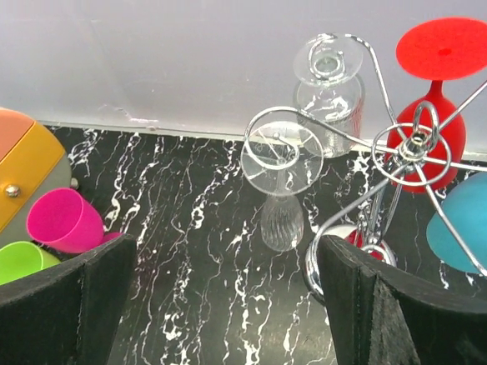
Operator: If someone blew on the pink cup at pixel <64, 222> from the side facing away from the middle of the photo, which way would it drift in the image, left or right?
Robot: right
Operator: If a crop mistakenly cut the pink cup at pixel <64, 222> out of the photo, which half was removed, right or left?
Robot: left
